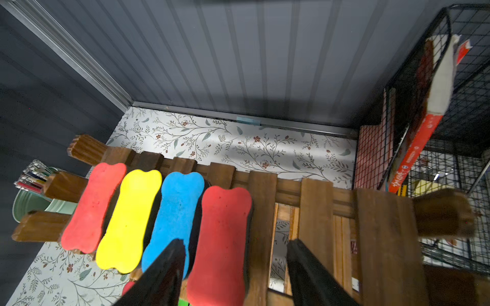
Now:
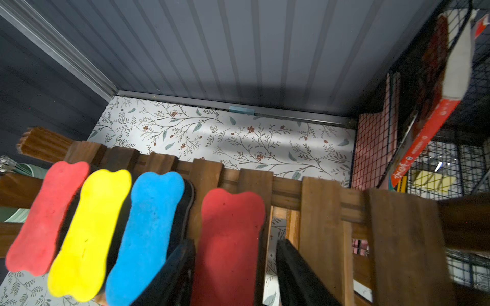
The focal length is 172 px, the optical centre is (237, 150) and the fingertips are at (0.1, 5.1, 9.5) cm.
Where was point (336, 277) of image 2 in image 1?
[328, 258]
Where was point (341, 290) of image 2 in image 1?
[332, 268]
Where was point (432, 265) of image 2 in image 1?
[407, 250]
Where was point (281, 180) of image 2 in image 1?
[284, 181]
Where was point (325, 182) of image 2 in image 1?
[320, 182]
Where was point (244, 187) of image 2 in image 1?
[253, 186]
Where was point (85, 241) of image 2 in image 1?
[125, 226]
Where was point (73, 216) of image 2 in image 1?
[115, 206]
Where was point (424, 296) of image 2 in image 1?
[399, 274]
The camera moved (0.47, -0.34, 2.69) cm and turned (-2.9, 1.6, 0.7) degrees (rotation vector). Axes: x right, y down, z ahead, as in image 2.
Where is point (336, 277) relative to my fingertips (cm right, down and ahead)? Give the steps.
In image 1: (328, 258)
Lens distortion: small
Corrected for the turn = (328, 258) rotated by (2.9, -1.6, -0.7) degrees = (321, 244)
Shift in y = 244 − 277 = -33 px
Pixels from centre = 244 − 150 = 94 px
Depth = (focal length × move down − pixels from centre × move ahead) / shift = (172 × (-0.34) − 94 × 2.69) / (-33) = (-58.48 − 252.86) / (-33) = -311.34 / (-33) = 9.4 cm
Right of the camera ≈ 5.5 cm
Down from the camera ≈ 6.6 cm
From the fingertips = (right, down, depth) − fingertips = (5.5, 6.6, 9.4) − (0.1, 5.1, 9.5) = (5.4, 1.5, -0.1) cm
Is that point where the fingertips would close? no
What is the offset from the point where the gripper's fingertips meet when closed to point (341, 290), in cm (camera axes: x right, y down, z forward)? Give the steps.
In image 1: (332, 268)
Lens distortion: small
Corrected for the turn = (332, 268) rotated by (2.9, -1.6, -0.7) degrees = (324, 253)
Shift in y = 253 − 290 = -37 px
Pixels from centre = 253 − 150 = 103 px
Depth = (focal length × move down − pixels from centre × move ahead) / shift = (172 × (-0.34) − 103 × 2.69) / (-37) = (-58.48 − 277.07) / (-37) = -335.55 / (-37) = 9.1 cm
Right of the camera ≈ 5.5 cm
Down from the camera ≈ 6.9 cm
From the fingertips = (right, down, depth) − fingertips = (5.5, 6.9, 9.1) − (0.1, 5.1, 9.5) = (5.4, 1.8, -0.4) cm
Is that point where the fingertips would close? no
